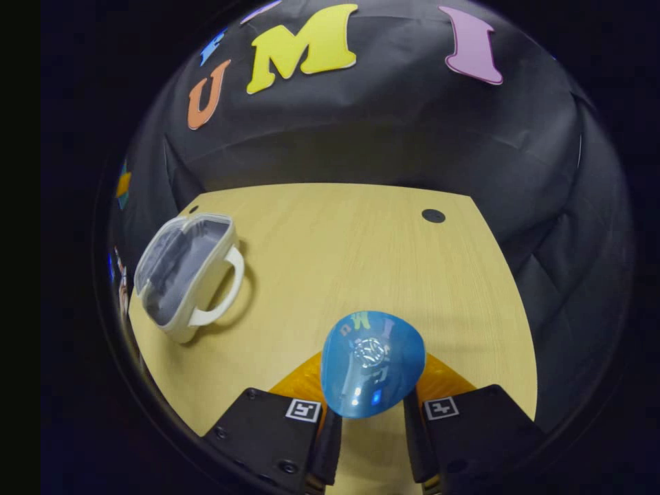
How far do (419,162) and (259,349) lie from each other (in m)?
0.60

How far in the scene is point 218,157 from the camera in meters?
0.64

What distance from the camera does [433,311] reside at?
265 mm

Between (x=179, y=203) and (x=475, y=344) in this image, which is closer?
(x=475, y=344)

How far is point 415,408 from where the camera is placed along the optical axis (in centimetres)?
6.1

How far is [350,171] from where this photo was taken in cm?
62.0

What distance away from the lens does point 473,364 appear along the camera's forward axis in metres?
0.19

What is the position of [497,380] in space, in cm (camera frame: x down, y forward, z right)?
(17.8, 16.7, 19.3)

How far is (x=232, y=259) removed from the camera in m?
0.34

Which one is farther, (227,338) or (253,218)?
(253,218)

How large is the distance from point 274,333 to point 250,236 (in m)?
0.25

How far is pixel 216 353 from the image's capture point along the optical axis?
25.4 cm

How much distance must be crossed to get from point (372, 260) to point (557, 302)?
2.424ft

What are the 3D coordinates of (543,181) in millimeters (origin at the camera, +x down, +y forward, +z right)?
(-249, 414, 603)

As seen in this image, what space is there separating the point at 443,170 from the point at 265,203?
48.1 cm

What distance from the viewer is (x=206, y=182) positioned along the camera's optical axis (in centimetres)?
69.9

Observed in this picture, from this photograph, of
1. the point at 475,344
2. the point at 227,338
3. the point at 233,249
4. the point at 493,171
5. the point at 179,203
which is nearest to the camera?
the point at 475,344

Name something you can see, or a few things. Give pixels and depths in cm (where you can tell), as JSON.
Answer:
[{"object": "suitcase", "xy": [183, 274]}, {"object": "blue container", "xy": [371, 363], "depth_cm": 7.7}]
